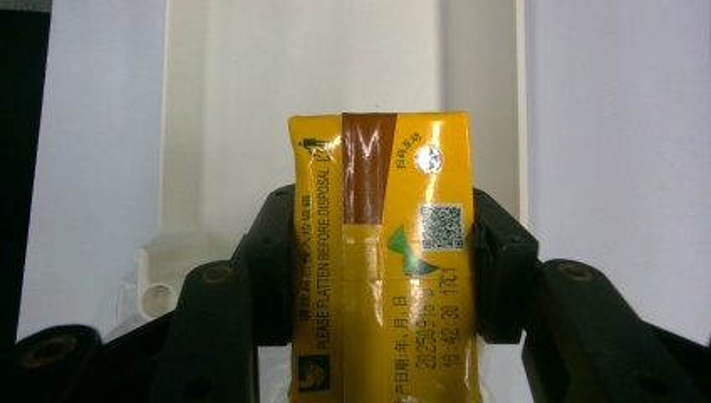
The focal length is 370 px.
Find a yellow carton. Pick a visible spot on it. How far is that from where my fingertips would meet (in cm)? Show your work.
Where the fingertips would meet: pixel (383, 222), depth ≈ 11.2 cm
Yellow carton: pixel (383, 346), depth ≈ 7.9 cm
Ahead = object depth - fingertip depth = 7.9 - 11.2 = -3.3 cm
Right of the fingertips ≈ -0.3 cm
Down from the fingertips ≈ 2.5 cm
Distance = sqrt(ahead^2 + right^2 + down^2) = sqrt((-3.3)^2 + (-0.3)^2 + 2.5^2) = 4.2 cm
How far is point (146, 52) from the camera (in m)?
0.260
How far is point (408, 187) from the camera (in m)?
0.081
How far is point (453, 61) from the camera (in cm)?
26.1
